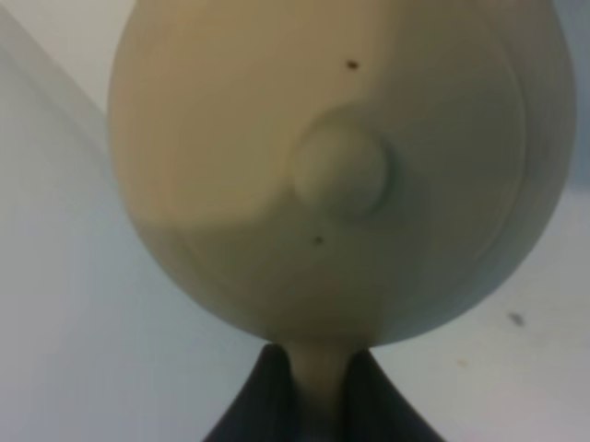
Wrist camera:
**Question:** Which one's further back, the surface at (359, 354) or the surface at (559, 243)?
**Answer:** The surface at (559, 243).

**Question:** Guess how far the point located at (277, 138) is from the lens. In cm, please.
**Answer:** Approximately 9.7 cm.

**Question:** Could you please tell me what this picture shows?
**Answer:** It is a blurry close-up of a rounded beige object with a raised knob in the middle, with dark gripper fingers at the bottom edge.

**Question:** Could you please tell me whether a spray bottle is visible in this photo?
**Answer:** No, there is no spray bottle in view.

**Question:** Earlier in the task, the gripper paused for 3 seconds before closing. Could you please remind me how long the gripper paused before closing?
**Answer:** 3 seconds

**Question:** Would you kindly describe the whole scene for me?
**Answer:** A large, rounded beige or tan object fills most of the view, with a round knob near its centre and two small dark spots on its surface. Dark gripper fingers are at the bottom, on either side of a narrow beige part. The background is pale and blurry, with a grey area on the left, a bluish patch at the upper right and a few small dark specks at the lower right.

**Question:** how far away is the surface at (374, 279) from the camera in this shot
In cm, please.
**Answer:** Approximately 10.5 cm.

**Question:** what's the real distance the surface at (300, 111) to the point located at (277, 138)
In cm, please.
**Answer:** Approximately 0.6 cm.

